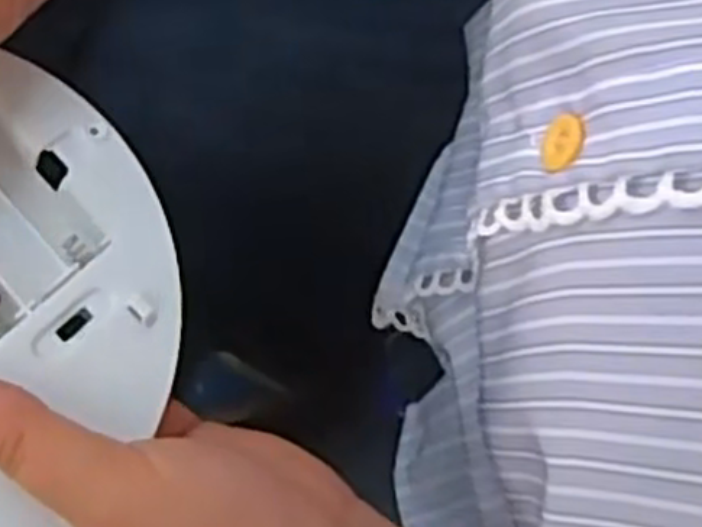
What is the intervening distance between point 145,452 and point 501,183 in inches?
4.16

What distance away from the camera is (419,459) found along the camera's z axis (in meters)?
0.42

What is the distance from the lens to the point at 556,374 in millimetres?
372

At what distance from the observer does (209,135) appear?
53.6 cm

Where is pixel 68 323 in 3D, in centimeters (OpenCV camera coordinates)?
(-7.5, 1.7, 27.4)

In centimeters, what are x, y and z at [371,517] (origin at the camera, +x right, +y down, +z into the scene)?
(0.3, 6.5, 29.1)

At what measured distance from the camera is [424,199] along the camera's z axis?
0.45 meters

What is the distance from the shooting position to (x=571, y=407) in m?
0.37

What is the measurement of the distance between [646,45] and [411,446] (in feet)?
0.81

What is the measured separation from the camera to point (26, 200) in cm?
29.2

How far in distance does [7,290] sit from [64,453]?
0.172ft

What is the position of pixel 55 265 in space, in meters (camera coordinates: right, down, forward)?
(-0.081, 0.001, 0.279)

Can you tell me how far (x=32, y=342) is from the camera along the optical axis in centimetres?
26.9

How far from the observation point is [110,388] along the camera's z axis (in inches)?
10.58

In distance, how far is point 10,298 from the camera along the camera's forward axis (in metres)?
0.27
